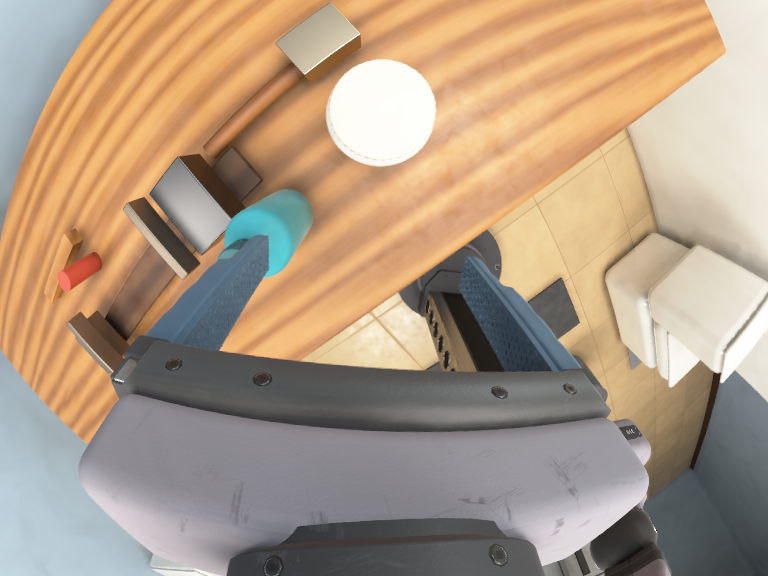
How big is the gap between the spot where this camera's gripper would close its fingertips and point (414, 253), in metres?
0.235

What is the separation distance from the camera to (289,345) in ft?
1.602

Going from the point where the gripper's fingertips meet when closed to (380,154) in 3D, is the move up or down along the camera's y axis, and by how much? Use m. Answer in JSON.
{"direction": "up", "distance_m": 0.068}

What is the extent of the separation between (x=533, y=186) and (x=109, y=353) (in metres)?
0.678

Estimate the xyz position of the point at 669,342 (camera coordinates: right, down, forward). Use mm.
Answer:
(1294, 247, 1036)

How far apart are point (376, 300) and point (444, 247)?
12.3 cm

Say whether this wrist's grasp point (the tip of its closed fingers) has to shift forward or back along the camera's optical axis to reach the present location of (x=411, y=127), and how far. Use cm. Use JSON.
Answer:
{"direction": "back", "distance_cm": 2.1}

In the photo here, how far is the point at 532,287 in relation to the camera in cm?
145.8

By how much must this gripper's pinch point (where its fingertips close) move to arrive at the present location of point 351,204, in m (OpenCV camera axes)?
(-0.031, -0.090, 0.195)

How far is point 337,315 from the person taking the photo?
18.48 inches

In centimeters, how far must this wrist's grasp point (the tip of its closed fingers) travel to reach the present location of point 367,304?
26.0

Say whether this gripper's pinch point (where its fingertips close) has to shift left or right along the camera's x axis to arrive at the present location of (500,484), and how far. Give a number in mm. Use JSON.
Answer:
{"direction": "right", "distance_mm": 33}

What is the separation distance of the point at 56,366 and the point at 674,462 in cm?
625.2

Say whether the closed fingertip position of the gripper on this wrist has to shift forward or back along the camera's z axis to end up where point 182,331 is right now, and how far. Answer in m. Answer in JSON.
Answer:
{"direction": "back", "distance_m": 0.112}

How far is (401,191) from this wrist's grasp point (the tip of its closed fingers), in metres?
0.221

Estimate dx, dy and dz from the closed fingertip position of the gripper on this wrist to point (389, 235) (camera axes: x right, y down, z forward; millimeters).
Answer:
(18, -53, 215)

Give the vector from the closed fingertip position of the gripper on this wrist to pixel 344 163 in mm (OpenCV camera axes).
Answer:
(-38, -138, 171)

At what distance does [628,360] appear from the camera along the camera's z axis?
5.754 ft

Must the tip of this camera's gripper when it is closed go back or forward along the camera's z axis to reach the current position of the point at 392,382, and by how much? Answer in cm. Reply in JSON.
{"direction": "back", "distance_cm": 13.2}

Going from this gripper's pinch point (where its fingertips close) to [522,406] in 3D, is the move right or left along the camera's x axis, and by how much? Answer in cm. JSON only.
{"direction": "right", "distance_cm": 4.6}
